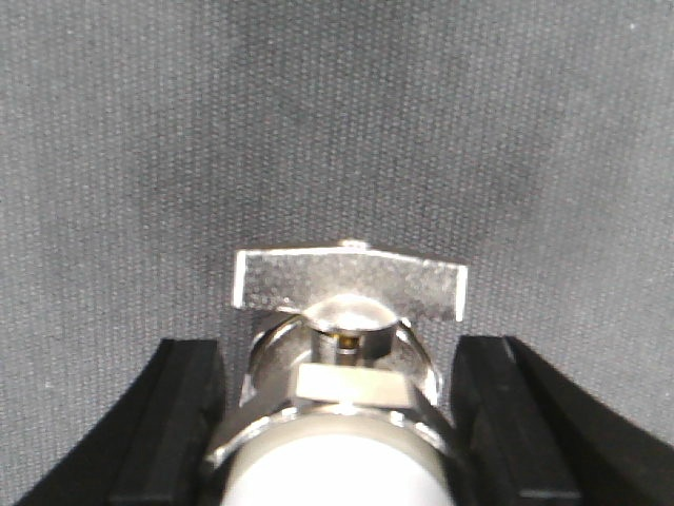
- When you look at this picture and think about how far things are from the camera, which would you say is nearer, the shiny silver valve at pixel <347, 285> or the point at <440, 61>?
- the shiny silver valve at pixel <347, 285>
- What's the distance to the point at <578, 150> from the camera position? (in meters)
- 0.154 meters
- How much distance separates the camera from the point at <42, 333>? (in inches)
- 6.6 inches
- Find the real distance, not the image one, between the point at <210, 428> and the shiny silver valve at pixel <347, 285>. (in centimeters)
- 3.6 centimeters
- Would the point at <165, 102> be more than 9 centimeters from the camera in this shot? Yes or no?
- yes
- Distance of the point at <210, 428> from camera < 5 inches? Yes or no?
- yes
